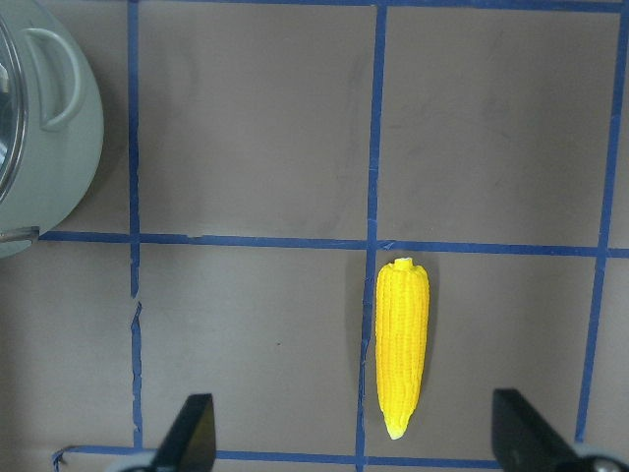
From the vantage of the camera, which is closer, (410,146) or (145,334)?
(410,146)

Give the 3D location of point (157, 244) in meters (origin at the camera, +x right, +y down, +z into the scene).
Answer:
(-0.162, 0.007, 0.468)

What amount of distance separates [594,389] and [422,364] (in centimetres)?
19.8

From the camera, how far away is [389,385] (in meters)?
0.443

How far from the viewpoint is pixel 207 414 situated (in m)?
0.138

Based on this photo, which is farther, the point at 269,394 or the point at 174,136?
the point at 269,394

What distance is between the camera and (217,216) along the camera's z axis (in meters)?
0.464

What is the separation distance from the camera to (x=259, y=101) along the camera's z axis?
1.471 ft

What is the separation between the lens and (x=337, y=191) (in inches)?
18.06

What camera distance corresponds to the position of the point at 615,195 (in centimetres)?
45.5

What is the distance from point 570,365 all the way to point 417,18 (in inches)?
15.23

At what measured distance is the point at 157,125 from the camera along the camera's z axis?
45.3 centimetres

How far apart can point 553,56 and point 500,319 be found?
0.264 metres

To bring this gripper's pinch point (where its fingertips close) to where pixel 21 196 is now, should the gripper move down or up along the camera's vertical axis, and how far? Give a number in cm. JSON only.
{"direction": "up", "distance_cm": 8.9}

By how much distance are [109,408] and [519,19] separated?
22.71 inches

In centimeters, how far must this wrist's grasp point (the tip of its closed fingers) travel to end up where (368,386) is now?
34.2

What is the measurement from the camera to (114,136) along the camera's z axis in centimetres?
45.4

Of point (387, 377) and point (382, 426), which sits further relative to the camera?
point (382, 426)

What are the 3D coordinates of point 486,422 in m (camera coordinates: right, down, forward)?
(0.183, 0.198, 0.487)

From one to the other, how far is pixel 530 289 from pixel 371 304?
16.4 centimetres

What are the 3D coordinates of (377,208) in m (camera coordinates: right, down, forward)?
(0.063, -0.029, 0.460)

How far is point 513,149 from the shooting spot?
0.450 metres

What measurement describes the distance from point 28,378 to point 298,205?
346 millimetres

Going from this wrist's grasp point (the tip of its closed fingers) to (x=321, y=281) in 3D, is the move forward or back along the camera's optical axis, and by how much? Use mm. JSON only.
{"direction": "forward", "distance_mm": 310}

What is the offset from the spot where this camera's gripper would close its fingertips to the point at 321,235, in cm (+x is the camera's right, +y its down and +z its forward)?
(-0.6, -6.0, 30.4)
